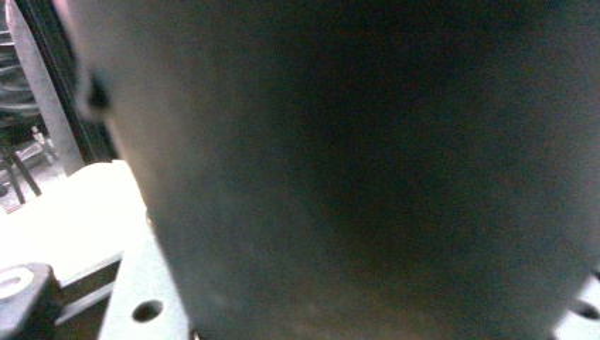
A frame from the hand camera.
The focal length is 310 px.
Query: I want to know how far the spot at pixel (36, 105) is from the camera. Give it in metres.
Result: About 1.541 metres
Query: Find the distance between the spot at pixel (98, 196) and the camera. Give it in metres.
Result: About 0.459 metres
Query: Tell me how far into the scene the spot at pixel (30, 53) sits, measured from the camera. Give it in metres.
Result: About 1.120 metres
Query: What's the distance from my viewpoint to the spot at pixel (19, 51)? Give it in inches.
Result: About 44.3 inches
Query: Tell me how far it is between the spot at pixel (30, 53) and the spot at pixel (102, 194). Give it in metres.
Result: About 1.061 metres
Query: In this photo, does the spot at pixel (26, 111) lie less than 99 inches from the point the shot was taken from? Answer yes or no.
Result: Yes
